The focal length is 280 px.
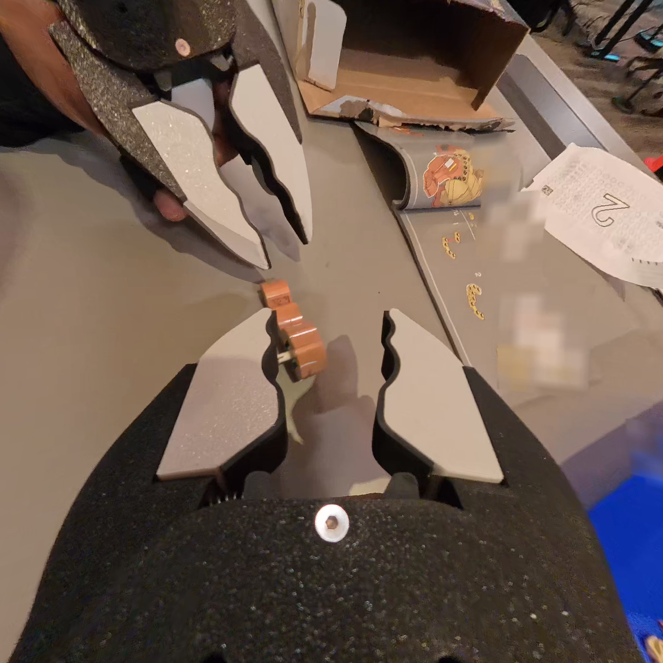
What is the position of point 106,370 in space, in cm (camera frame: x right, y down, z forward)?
(-12.7, 2.2, 15.7)

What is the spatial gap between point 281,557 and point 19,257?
0.775 feet

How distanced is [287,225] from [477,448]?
0.682ft

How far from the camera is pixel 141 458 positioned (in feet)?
0.207

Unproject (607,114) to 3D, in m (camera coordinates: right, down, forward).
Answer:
(2.610, -2.046, 2.626)

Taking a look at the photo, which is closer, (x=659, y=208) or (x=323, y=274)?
(x=323, y=274)

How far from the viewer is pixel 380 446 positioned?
0.248 ft

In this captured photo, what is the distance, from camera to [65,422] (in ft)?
0.470

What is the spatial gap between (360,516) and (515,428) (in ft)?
0.159

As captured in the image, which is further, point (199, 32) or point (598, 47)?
point (598, 47)

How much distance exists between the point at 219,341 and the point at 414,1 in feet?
2.068

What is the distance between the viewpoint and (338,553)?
0.046 metres

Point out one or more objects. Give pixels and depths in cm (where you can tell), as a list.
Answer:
- grey table [107,358]: 15.9 cm
- white printed sheet [592,215]: 31.5 cm
- torn cardboard box [412,64]: 37.3 cm
- open instruction booklet [502,287]

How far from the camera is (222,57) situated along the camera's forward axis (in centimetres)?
13.9

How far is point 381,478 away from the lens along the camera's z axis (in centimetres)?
16.6

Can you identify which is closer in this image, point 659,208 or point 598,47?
point 659,208

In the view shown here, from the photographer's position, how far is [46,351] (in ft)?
0.506

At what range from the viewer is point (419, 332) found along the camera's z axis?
110 millimetres
